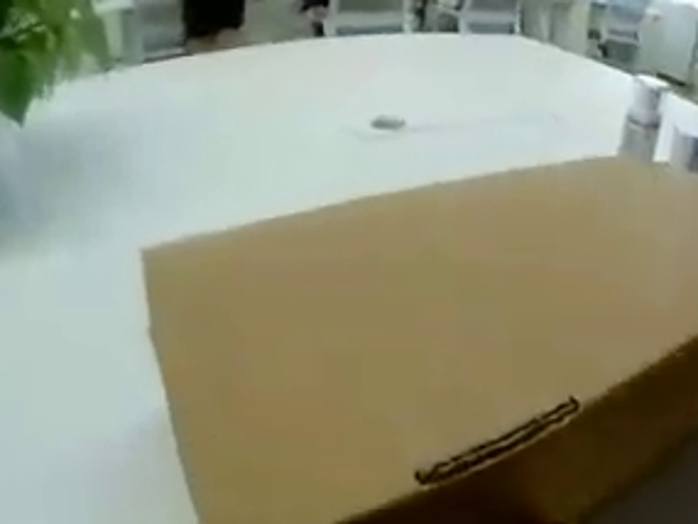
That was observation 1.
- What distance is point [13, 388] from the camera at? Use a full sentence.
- Point [13, 388] appears at a camera distance of 25 cm.
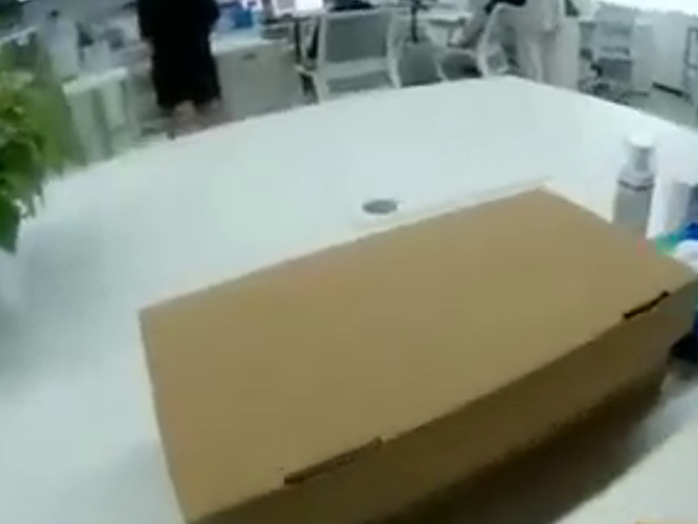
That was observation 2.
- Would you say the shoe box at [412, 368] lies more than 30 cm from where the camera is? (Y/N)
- N
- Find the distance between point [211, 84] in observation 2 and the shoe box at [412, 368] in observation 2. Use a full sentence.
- The segment joining point [211, 84] in observation 2 and the shoe box at [412, 368] in observation 2 has a length of 275 cm.
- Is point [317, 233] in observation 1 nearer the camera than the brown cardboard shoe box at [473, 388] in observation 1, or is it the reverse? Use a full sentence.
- Looking at point [317, 233] in observation 1 and the brown cardboard shoe box at [473, 388] in observation 1, what sits nearer the lens is the brown cardboard shoe box at [473, 388] in observation 1.
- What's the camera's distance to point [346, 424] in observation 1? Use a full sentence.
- From where the picture was taken, point [346, 424] in observation 1 is about 10 cm away.
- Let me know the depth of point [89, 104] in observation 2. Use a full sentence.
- From where the picture was taken, point [89, 104] in observation 2 is about 269 cm away.
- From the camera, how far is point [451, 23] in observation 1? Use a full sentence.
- The image puts point [451, 23] in observation 1 at a depth of 314 cm.
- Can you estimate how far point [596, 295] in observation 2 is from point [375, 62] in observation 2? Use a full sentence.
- A string stretched from point [375, 62] in observation 2 to point [596, 295] in observation 2 would measure 272 cm.
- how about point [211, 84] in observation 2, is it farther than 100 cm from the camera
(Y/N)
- Y
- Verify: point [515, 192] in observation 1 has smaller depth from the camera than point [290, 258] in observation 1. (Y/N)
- N
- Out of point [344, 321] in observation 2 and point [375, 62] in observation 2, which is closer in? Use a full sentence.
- Between point [344, 321] in observation 2 and point [375, 62] in observation 2, the one more in the foreground is point [344, 321] in observation 2.
